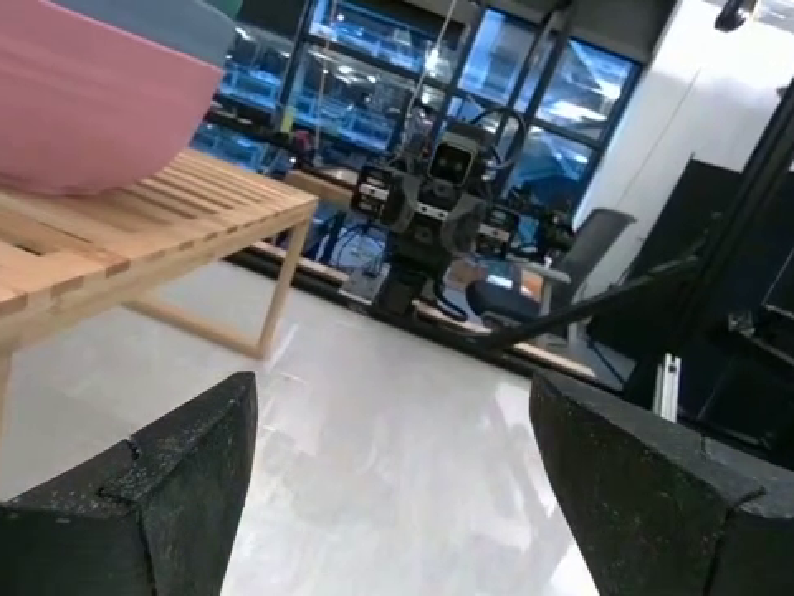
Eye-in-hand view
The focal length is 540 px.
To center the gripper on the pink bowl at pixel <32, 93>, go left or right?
Left.

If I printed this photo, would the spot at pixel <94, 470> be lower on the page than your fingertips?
Yes.

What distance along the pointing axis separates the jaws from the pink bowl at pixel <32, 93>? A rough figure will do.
About 10 centimetres.

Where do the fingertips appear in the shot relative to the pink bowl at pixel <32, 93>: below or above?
Below.

